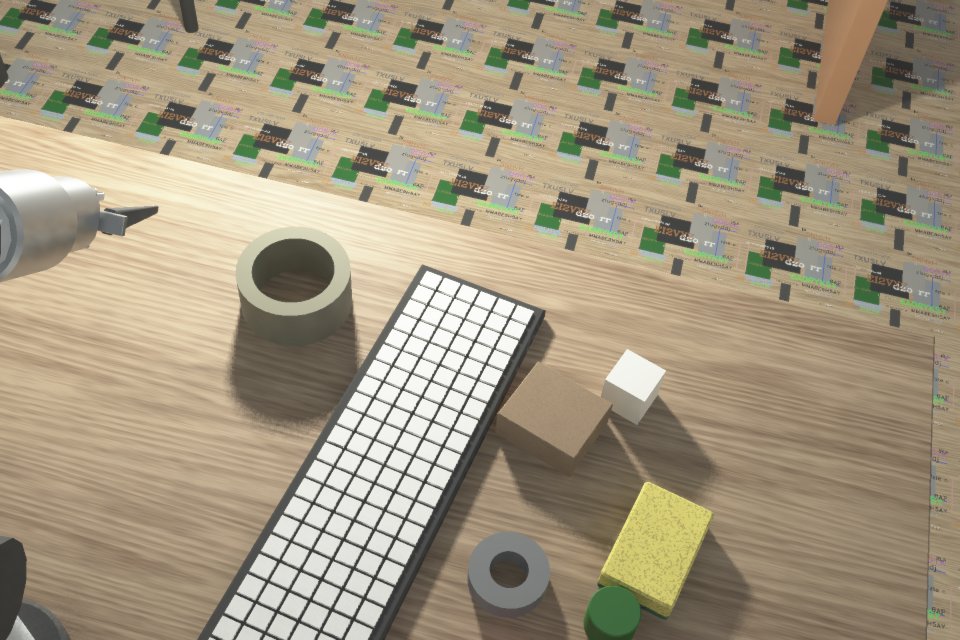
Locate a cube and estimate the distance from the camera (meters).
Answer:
(632, 386), 1.014 meters

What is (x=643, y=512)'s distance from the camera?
0.957m

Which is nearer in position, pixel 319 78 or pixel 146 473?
pixel 146 473

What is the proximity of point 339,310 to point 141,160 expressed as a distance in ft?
0.991

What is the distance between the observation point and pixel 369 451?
38.84 inches

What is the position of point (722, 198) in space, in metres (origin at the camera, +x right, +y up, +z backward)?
(0.453, 0.227, -2.141)

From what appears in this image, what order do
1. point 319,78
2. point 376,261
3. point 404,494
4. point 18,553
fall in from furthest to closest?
point 319,78 → point 376,261 → point 404,494 → point 18,553

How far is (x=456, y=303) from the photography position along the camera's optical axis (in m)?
1.085

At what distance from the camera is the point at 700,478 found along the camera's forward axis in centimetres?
100.9

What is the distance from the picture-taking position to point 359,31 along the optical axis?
235.7 centimetres

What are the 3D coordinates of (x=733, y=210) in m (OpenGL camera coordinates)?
(0.470, 0.203, -2.125)

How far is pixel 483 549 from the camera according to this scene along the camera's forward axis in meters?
0.937

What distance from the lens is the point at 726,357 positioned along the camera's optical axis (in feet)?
3.567

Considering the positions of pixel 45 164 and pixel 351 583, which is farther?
pixel 45 164

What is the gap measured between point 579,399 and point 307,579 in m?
0.280

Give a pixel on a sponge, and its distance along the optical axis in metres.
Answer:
(656, 549), 0.938 metres

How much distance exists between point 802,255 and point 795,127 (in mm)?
330

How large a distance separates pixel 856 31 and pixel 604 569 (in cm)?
149.1

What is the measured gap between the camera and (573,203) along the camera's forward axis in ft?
6.930
